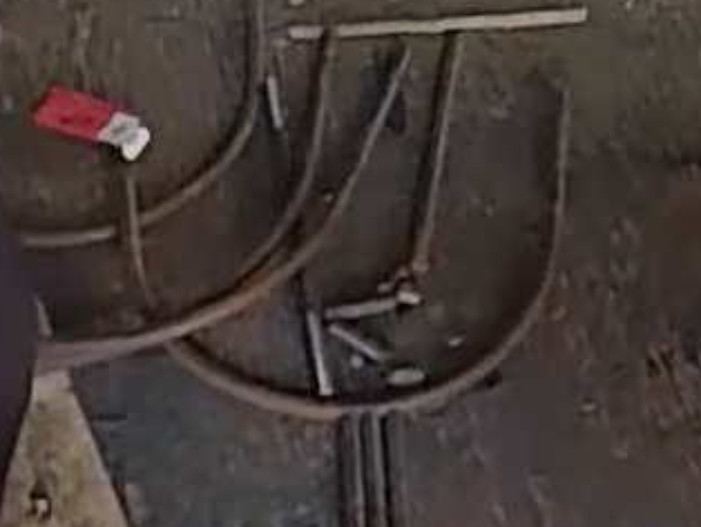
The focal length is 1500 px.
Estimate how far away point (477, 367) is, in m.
0.922
